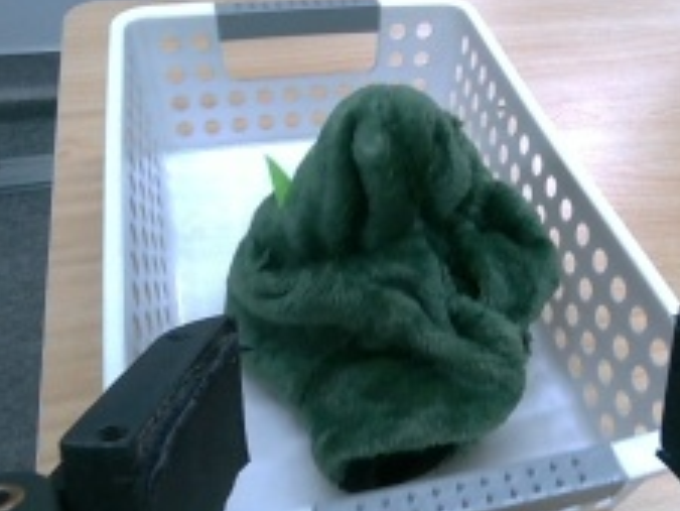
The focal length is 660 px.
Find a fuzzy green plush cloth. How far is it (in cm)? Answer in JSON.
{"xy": [394, 279], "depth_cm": 21.2}
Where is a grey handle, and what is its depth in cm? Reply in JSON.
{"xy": [264, 19], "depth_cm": 31.3}
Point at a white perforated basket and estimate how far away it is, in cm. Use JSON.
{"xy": [207, 113], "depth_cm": 33.7}
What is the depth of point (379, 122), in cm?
20.9
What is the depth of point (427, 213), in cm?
25.0
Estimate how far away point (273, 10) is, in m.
0.311
